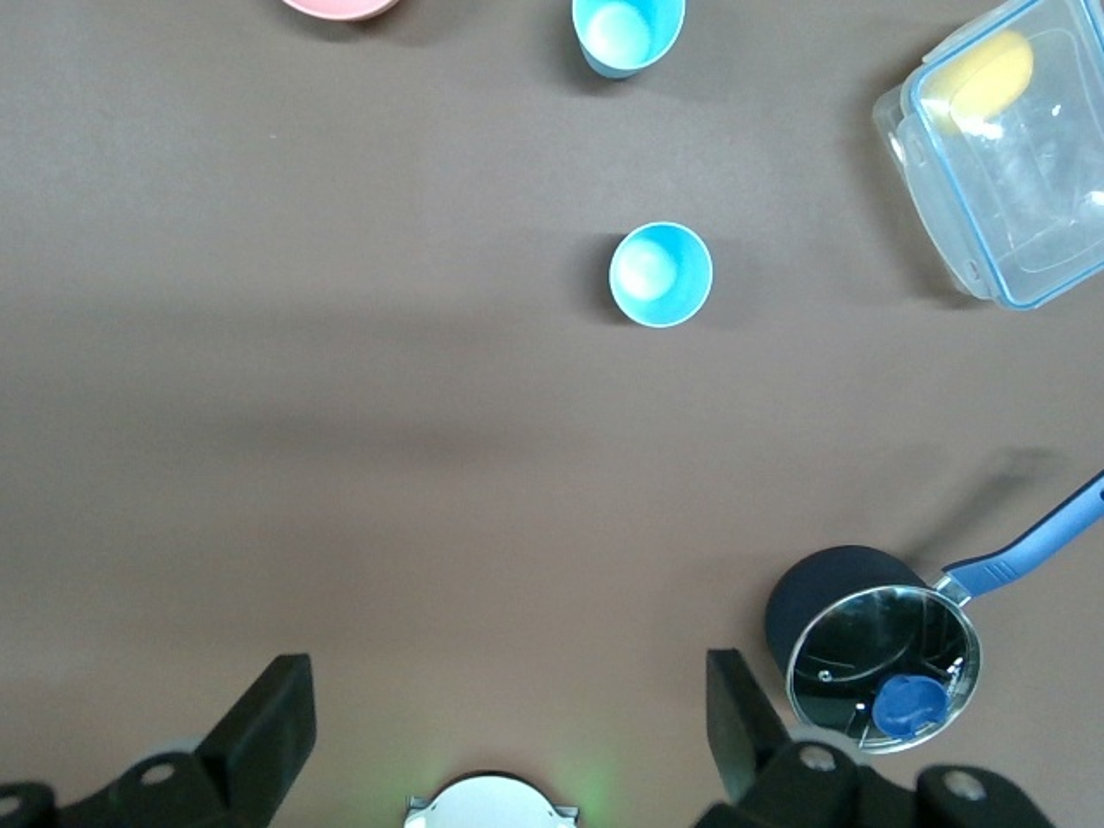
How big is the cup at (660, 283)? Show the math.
Actual size ≈ 8.2 cm
Edges: (660, 223), (660, 326)
Apparent size = 326 − 223 = 103 px
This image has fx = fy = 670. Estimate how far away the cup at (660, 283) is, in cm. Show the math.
Distance = focal length × actual size / apparent size = 670 × 8.2 / 103 = 53.3 cm
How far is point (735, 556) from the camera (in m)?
0.642
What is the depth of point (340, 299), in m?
0.577
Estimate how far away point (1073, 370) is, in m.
0.591
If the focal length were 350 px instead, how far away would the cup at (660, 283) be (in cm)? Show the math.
Distance = focal length × actual size / apparent size = 350 × 8.2 / 103 = 27.9 cm
